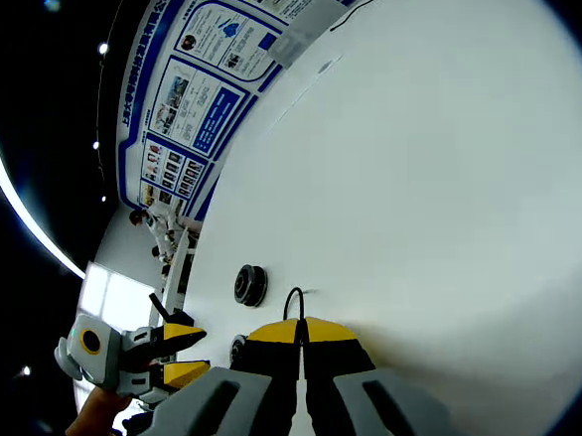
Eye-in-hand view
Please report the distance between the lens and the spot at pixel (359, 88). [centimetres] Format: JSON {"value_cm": 20.1}
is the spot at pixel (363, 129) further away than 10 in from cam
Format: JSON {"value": false}
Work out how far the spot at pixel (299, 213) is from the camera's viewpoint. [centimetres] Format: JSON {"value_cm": 20.1}
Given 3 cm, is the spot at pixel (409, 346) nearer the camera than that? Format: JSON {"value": false}
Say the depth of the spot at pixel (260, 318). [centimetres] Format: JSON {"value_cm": 18.4}
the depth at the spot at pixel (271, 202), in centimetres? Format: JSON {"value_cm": 27.3}
